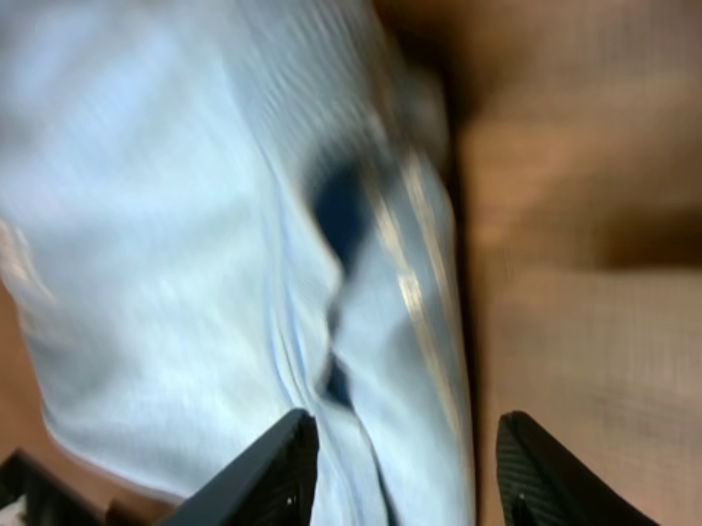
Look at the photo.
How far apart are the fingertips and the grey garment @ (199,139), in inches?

Around 3.7 inches, I'd say.

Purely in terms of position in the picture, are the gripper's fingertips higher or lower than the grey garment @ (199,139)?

The gripper's fingertips are lower in the picture.

